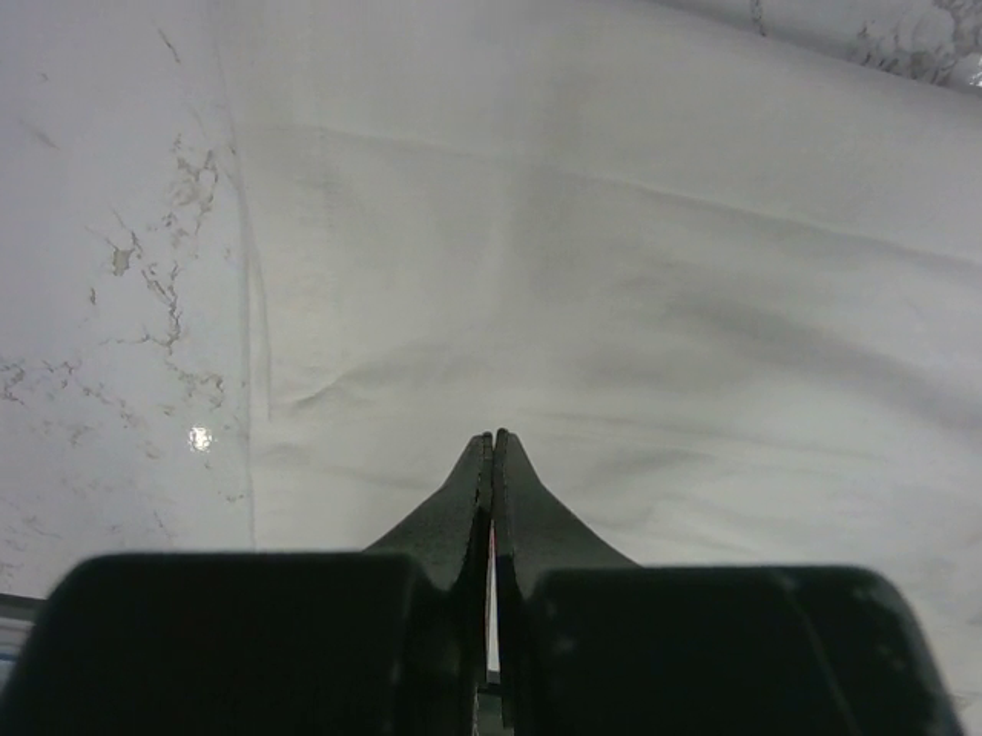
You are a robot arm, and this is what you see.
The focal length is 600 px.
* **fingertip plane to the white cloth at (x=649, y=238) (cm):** 5.7
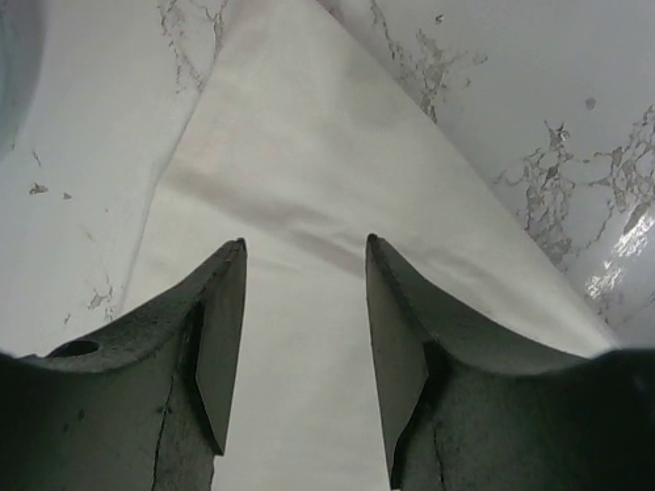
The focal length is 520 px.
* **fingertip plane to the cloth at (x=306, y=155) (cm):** 8.8
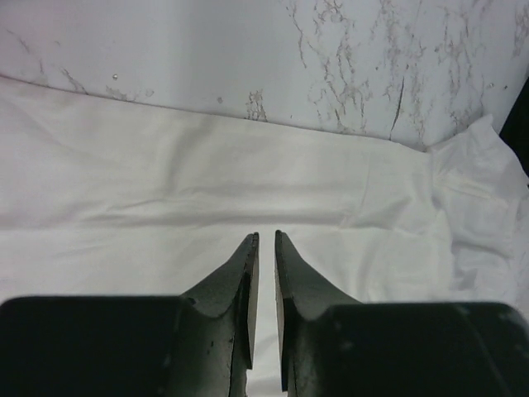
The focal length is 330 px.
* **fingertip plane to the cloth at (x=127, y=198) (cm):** 9.0
